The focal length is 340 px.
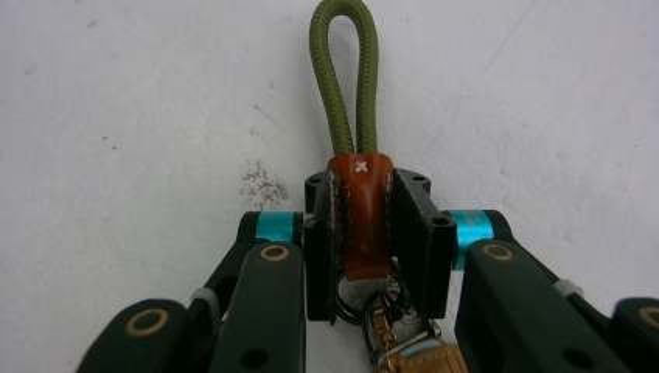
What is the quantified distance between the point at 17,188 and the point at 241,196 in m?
0.088

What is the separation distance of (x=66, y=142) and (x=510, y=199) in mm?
173

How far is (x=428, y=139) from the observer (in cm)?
13.0

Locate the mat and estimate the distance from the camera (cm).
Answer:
(117, 94), 13.8 cm

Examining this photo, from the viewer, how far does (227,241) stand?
12.3cm

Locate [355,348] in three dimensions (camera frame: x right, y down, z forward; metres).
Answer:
(0.009, 0.055, 0.114)

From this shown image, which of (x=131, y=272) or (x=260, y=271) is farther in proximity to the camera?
(x=131, y=272)

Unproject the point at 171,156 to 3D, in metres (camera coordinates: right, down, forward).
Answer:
(-0.061, -0.012, 0.131)

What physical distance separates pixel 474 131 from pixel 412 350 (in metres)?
0.083

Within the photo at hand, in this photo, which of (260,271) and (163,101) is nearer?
(260,271)

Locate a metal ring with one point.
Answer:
(364, 299)

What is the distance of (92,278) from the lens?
121mm

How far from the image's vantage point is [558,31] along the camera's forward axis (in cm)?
13.9

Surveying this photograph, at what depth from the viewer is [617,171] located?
0.125 metres

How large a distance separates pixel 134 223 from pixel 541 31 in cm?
17.9

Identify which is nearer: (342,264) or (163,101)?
(342,264)

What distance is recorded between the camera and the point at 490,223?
0.257ft

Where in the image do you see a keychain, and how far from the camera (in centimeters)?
(359, 218), 9.0 centimeters

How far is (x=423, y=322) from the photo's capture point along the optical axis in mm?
110

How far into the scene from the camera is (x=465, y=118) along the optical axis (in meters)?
0.131
